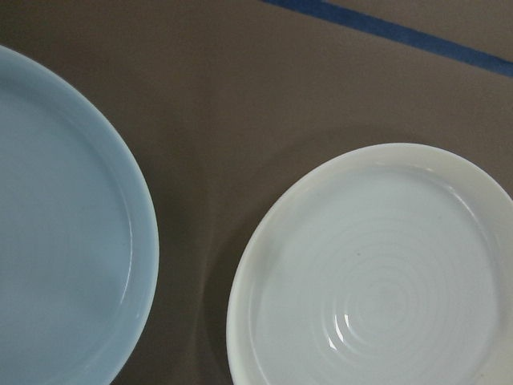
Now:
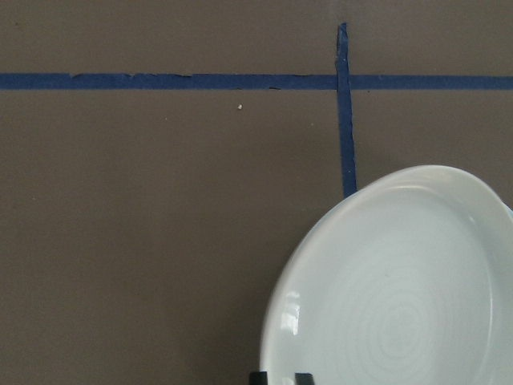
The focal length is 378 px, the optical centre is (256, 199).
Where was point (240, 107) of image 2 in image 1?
out of view
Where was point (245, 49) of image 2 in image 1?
out of view
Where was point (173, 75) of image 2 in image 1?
out of view
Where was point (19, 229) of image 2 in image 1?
out of view
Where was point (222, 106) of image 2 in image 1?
out of view
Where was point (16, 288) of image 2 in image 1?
out of view
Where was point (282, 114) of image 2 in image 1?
out of view
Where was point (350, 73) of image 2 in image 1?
out of view
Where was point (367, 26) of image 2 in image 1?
out of view
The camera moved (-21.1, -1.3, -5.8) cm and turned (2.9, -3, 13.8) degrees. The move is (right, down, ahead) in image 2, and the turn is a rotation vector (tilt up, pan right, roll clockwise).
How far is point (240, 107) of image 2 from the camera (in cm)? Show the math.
Same point in image 1: out of view, so can't triangulate
Estimated depth ≈ 23.5 cm
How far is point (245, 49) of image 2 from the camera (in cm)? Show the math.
Same point in image 1: out of view, so can't triangulate
Estimated depth ≈ 23.8 cm
